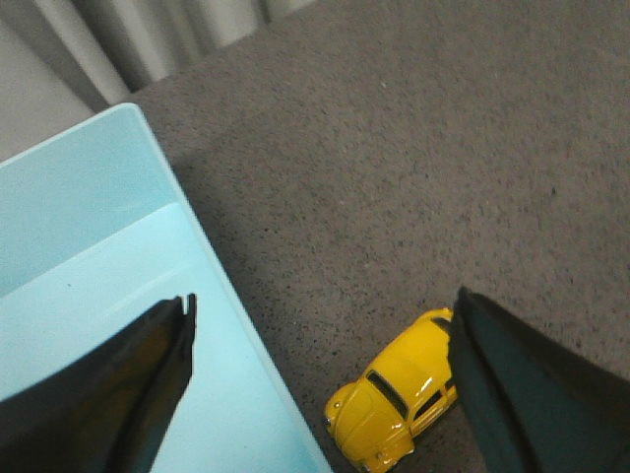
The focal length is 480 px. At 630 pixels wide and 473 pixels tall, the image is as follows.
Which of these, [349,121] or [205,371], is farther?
[349,121]

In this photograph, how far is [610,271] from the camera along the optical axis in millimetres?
303

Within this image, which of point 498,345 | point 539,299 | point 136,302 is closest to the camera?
point 498,345

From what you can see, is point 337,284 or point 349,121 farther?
point 349,121

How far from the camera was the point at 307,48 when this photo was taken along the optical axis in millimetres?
525

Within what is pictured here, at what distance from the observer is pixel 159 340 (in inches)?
3.76

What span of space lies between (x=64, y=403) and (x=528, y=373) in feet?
0.234

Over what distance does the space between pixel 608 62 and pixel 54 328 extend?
0.496m

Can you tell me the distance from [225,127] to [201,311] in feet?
0.656

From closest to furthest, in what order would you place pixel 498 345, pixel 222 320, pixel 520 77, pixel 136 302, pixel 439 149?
1. pixel 498 345
2. pixel 222 320
3. pixel 136 302
4. pixel 439 149
5. pixel 520 77

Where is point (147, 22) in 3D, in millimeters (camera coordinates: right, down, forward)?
(-175, -199, 505)

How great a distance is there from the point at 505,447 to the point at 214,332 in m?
0.267

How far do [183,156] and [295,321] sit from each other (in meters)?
0.214

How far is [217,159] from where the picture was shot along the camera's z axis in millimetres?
445

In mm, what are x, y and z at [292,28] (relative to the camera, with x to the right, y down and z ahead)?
(-26, -214, 558)

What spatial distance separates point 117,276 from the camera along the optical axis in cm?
37.8

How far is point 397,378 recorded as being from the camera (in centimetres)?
25.2

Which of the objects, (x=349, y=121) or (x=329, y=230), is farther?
(x=349, y=121)

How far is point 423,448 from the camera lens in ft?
0.872

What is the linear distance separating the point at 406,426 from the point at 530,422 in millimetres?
182

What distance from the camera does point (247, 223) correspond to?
0.389 metres

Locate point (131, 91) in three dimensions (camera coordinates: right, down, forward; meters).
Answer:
(-0.206, -0.138, 0.544)

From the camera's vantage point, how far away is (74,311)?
14.41 inches
